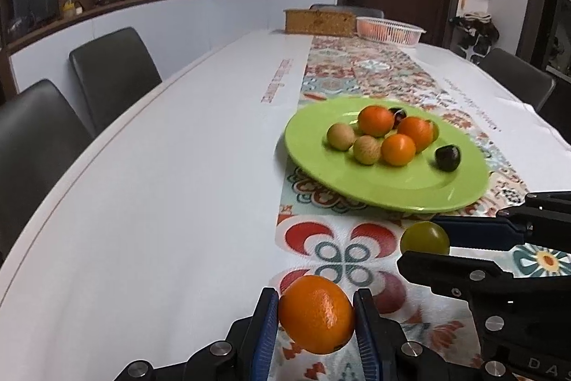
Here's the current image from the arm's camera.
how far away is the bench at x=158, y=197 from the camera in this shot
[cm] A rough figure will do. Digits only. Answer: 24
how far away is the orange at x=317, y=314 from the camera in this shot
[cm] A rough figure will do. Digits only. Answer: 10
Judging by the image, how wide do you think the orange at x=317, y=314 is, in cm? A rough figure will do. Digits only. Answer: 3
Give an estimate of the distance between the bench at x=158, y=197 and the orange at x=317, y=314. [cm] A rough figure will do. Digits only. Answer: 21
